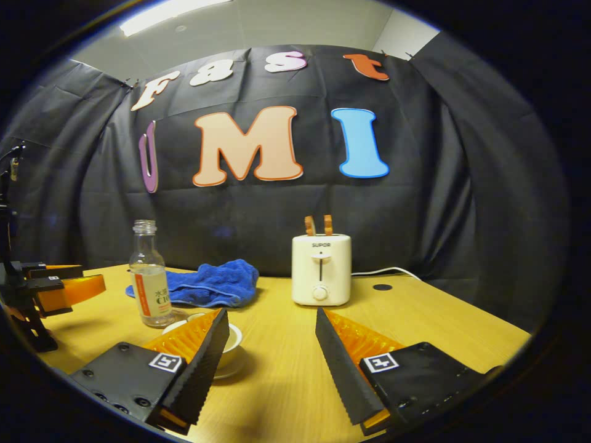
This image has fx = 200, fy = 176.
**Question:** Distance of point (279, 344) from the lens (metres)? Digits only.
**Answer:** 0.244

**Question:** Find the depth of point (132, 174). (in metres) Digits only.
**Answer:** 0.640

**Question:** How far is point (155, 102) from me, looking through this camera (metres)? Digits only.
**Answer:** 0.648

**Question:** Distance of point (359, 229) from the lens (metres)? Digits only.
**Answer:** 0.627

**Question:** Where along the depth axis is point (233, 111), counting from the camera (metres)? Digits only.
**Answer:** 0.652

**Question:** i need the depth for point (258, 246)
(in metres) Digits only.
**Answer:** 0.672

